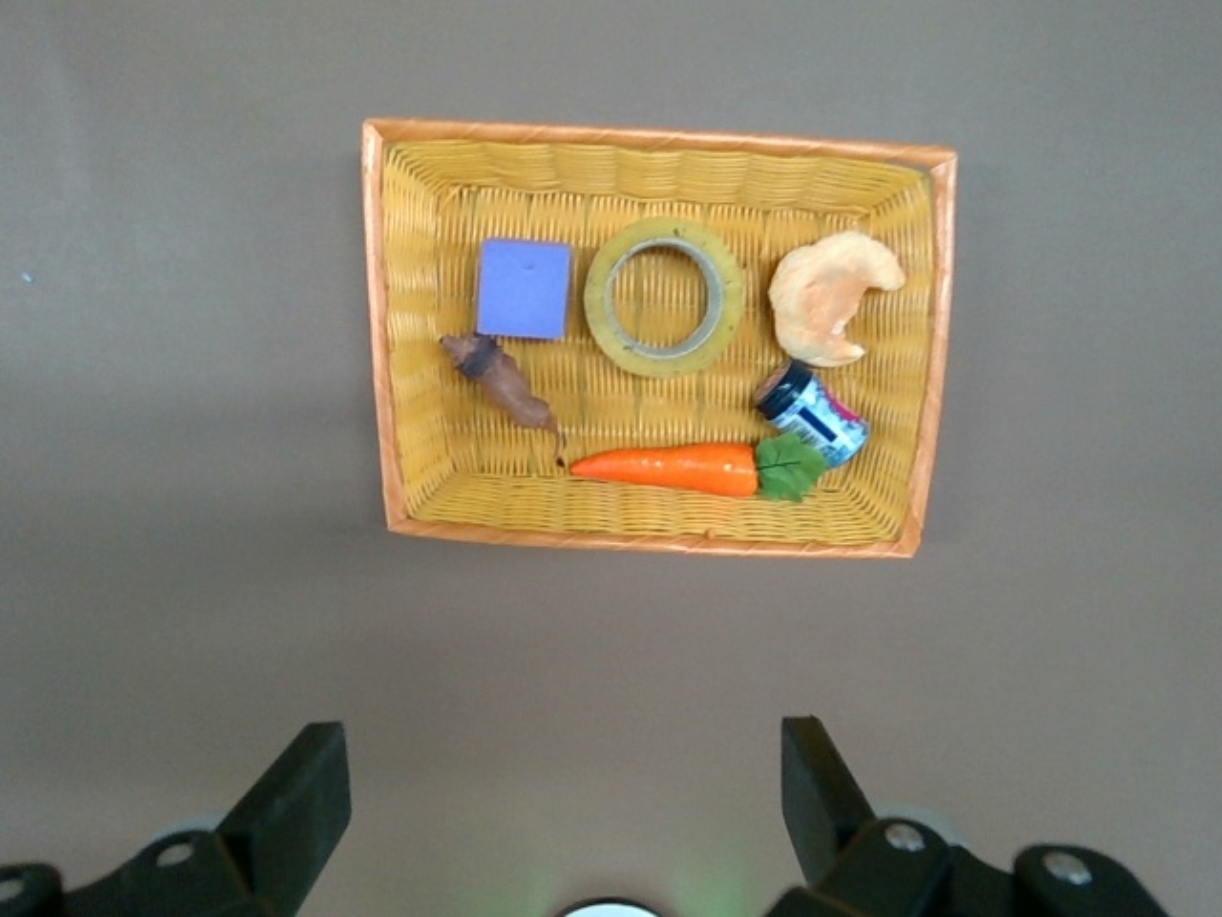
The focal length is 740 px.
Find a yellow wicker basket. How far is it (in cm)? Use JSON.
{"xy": [468, 476], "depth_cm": 58.2}
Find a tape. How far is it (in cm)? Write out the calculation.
Position in the image: (690, 237)
Edges: (664, 218), (664, 377)
Span in the image = 377 - 218 = 159 px
Physical span ~ 10.8 cm
Depth = focal length * physical span / span in the image = 740 * 10.8 / 159 = 50.3 cm
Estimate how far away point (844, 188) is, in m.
0.511
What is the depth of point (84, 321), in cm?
56.6
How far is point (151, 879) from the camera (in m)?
0.097
